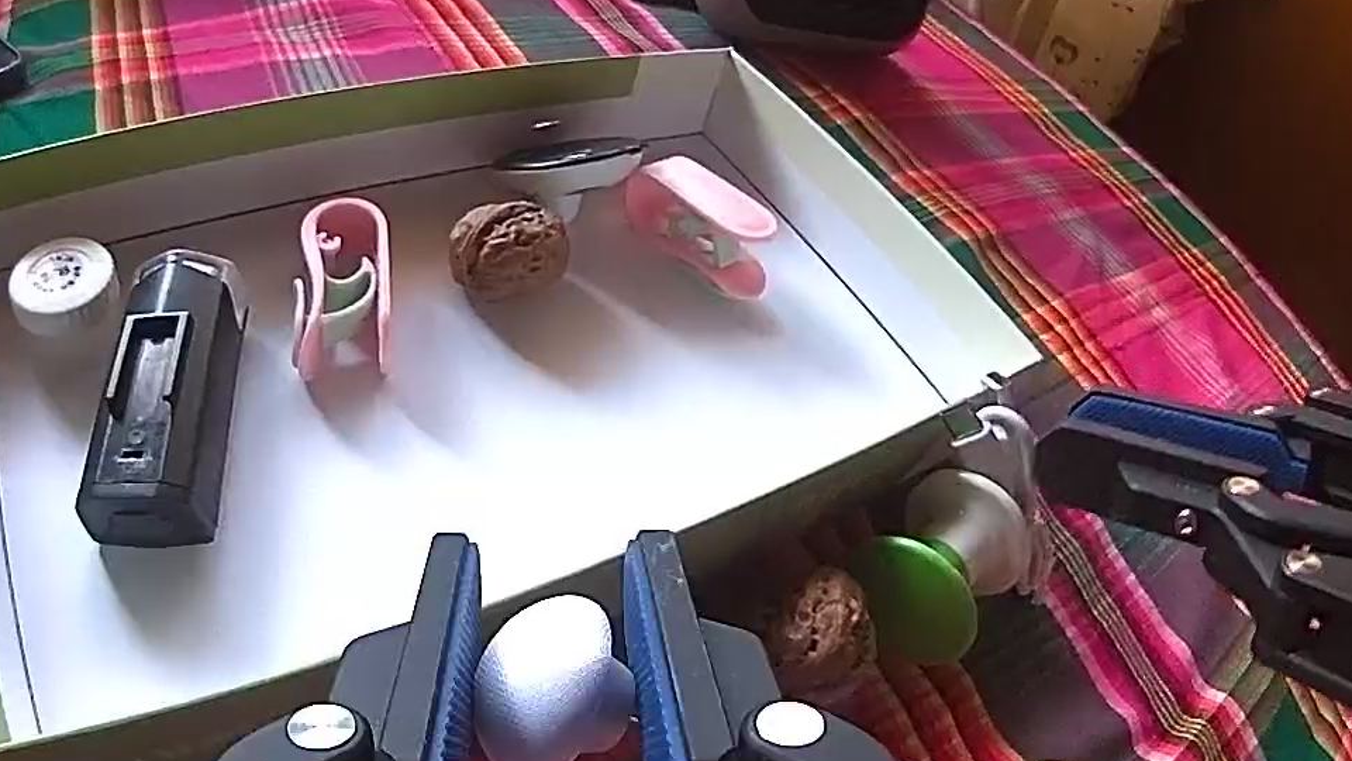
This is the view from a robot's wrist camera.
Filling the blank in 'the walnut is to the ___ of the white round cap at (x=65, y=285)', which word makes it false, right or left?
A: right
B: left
B
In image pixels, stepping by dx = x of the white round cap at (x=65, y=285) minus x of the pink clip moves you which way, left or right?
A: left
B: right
A
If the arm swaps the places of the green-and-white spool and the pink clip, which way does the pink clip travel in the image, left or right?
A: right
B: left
A
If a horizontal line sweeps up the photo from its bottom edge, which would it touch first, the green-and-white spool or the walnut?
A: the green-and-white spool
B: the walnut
A
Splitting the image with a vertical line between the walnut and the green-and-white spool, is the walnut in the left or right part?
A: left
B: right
A
